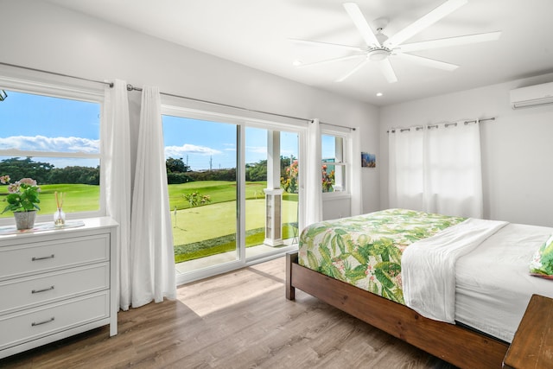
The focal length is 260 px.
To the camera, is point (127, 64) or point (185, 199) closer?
point (127, 64)

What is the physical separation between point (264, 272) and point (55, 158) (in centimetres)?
238

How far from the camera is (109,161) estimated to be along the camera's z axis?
236 centimetres

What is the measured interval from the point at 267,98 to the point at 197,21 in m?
1.35

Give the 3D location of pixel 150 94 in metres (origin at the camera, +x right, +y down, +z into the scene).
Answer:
(-1.19, -0.85, 2.48)

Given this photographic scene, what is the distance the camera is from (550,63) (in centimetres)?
320

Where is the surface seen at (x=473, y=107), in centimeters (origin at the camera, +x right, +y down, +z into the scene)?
(309, -120, 413)

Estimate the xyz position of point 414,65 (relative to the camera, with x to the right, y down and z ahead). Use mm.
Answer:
(1701, -1472, 3252)

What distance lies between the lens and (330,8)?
215 cm

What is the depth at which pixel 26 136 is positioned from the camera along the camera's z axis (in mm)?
2141

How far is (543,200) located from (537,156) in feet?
1.94

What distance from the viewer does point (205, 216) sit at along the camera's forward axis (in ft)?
10.5

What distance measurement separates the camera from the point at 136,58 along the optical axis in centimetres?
254

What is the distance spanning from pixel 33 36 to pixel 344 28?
257cm

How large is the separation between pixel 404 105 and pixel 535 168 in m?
2.15

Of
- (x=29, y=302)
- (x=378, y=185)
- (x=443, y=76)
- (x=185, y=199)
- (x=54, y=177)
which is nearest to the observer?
(x=29, y=302)

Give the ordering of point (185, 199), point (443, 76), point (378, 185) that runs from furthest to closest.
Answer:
point (378, 185) → point (443, 76) → point (185, 199)

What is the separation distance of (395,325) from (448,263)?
57 centimetres

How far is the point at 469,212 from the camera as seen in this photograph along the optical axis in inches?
161

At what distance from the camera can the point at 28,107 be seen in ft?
7.06

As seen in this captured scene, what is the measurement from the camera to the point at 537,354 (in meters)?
0.70

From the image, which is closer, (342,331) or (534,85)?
(342,331)

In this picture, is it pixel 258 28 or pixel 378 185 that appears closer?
pixel 258 28
